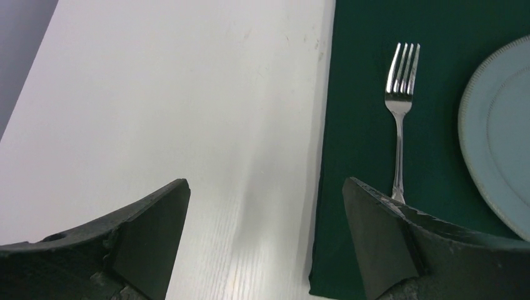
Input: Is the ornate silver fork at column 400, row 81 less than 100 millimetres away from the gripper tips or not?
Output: no
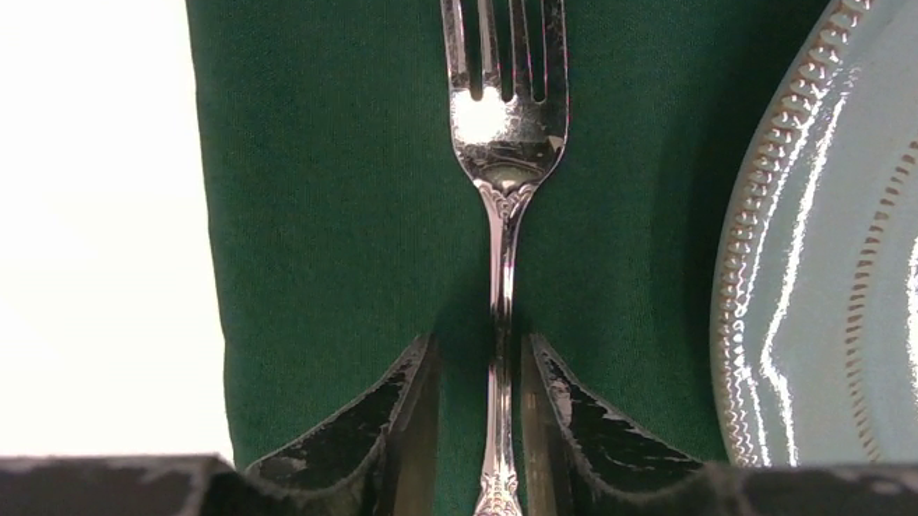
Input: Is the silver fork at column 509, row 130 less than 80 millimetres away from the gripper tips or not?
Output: yes
